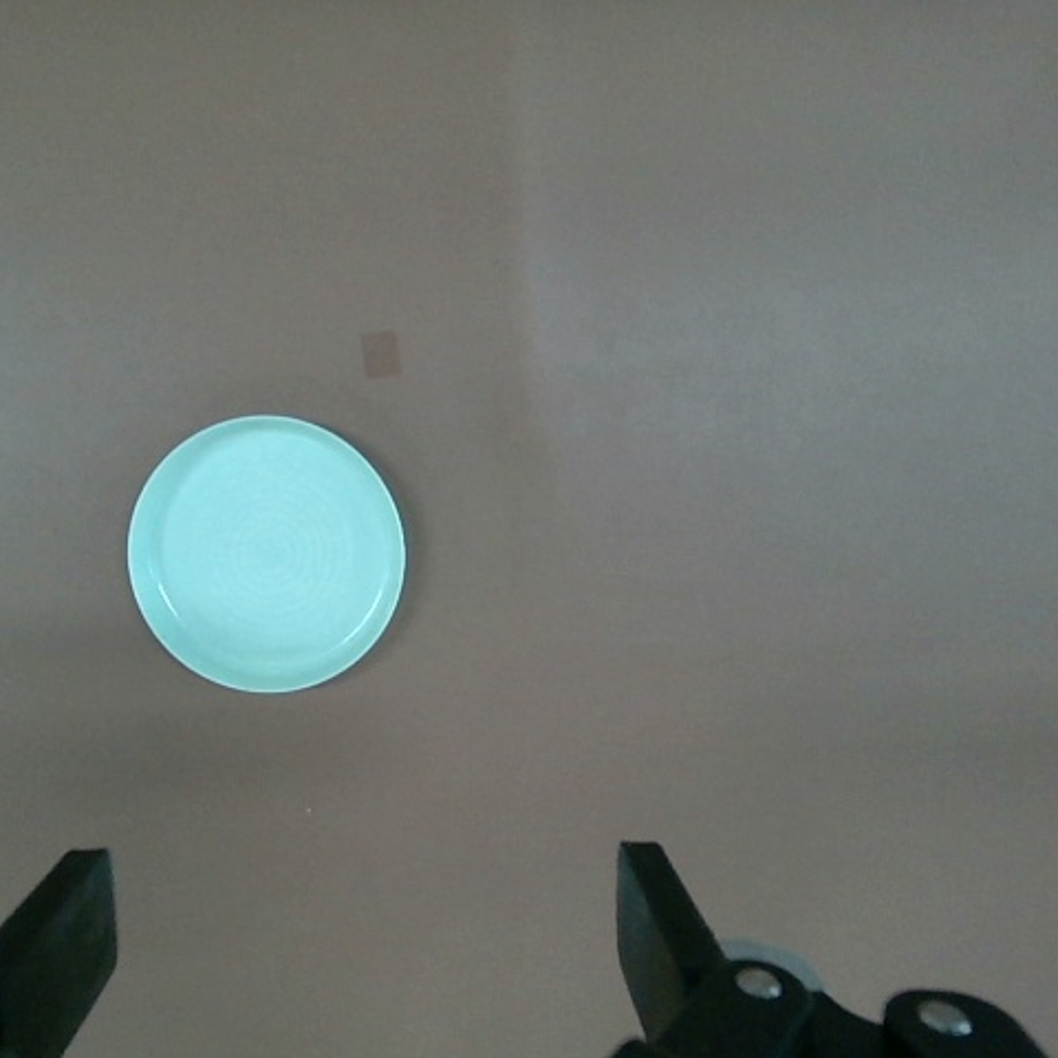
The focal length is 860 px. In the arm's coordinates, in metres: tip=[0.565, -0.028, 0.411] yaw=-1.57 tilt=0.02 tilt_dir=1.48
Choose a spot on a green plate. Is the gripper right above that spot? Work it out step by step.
Green plate: pixel (265, 554)
Where the gripper would land: (424, 577)
Offset right in the image ≈ -0.107 m
Offset up in the image ≈ 0.017 m
Image right, in the arm's axes = (cos(yaw), sin(yaw)) = (cos(-1.57), sin(-1.57)) = (0.001, -1.000)
Image up, in the arm's axes = (-sin(yaw), cos(yaw)) = (1.000, 0.001)
Move = offset right · image right + offset up · image up = -0.107 · (0.001, -1.000) + 0.017 · (1.000, 0.001) = (0.017, 0.107) m
Goal = tip + move = (0.565, -0.028) + (0.017, 0.107) = (0.582, 0.079) m
Length of the move = √(0.017² + 0.107²) = 0.108 m
Lined up (within 0.02 m)? 0.108 ≥ 0.02, so no
